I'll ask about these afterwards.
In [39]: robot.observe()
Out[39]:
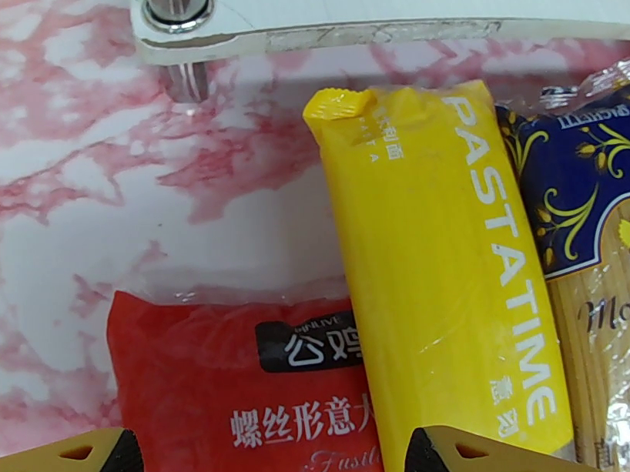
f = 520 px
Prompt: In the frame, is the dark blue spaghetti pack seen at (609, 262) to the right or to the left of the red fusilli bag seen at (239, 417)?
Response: right

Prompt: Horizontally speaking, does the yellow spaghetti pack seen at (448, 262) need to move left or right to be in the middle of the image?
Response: left

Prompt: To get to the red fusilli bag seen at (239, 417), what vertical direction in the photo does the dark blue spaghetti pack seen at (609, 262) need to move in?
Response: down

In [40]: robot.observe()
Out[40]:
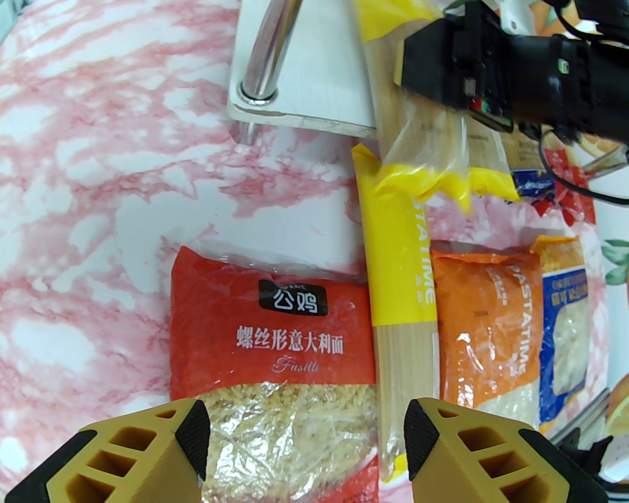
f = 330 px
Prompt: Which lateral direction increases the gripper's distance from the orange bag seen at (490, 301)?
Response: left

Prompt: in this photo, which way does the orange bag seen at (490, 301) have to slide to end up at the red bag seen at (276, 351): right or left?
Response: left

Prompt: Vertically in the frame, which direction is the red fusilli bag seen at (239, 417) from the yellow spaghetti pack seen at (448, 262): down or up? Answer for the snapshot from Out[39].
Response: down

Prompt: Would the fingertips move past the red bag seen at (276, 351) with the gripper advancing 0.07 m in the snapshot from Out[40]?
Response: no

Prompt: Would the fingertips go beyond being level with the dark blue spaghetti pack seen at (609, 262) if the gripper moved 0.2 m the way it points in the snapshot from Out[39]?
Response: yes

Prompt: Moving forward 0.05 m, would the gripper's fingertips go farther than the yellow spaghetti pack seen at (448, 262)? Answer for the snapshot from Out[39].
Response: no

